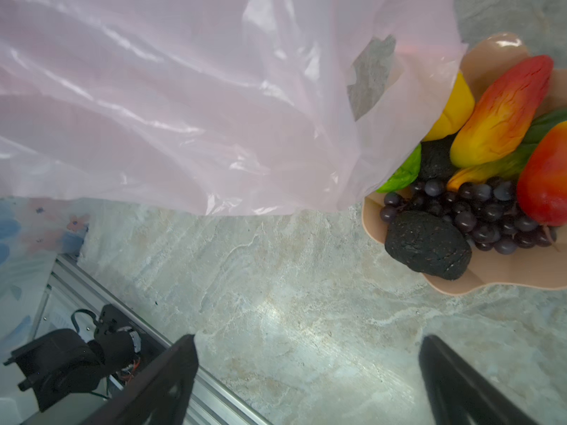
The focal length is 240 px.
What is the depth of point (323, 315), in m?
0.347
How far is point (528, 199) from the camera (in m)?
0.202
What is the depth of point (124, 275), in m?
0.485
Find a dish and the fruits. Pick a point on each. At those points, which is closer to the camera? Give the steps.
Dish: pixel (502, 279), depth ≈ 24.1 cm
Fruits: pixel (502, 118), depth ≈ 21.7 cm
Compare the depths: 21.7 < 24.1
Closer: fruits
